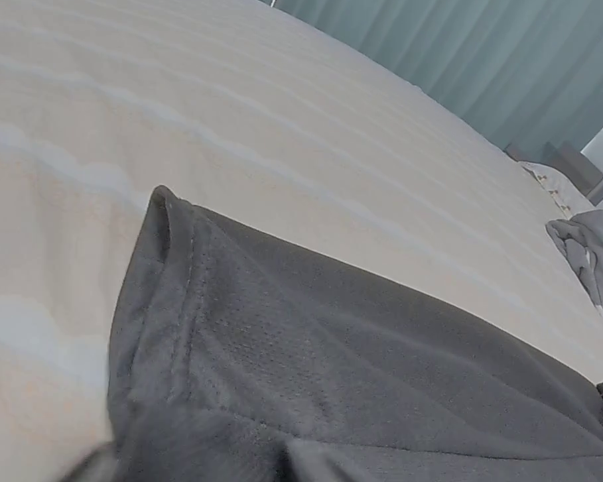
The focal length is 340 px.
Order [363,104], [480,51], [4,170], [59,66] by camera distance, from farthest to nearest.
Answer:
[480,51], [363,104], [59,66], [4,170]

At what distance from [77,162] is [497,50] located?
1.788 m

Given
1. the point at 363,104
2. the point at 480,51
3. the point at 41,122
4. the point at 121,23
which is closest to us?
the point at 41,122

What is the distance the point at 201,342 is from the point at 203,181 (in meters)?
0.085

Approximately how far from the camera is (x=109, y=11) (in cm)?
30.3

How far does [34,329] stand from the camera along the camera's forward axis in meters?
0.073

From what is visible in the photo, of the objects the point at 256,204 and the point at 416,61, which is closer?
the point at 256,204

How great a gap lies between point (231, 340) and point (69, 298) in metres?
0.056

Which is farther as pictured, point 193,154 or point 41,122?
point 193,154

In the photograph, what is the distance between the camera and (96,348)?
83 mm

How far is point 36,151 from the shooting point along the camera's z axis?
0.382ft

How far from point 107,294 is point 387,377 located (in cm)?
11.9

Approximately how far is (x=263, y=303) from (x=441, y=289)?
141 mm

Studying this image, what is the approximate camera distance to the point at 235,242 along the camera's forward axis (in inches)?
5.83

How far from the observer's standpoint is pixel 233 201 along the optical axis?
167mm

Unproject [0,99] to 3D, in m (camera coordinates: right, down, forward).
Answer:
(-0.147, -0.079, 0.127)

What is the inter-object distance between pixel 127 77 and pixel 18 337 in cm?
19.6

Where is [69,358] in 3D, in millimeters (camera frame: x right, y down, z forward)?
(-61, 31, 75)

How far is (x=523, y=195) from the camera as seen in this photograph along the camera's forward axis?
785 millimetres

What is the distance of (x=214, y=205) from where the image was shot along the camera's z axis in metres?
0.157

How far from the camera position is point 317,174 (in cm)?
23.6

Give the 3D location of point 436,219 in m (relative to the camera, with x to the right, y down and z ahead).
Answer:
(0.118, -0.020, 0.302)

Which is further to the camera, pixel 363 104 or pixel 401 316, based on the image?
pixel 363 104
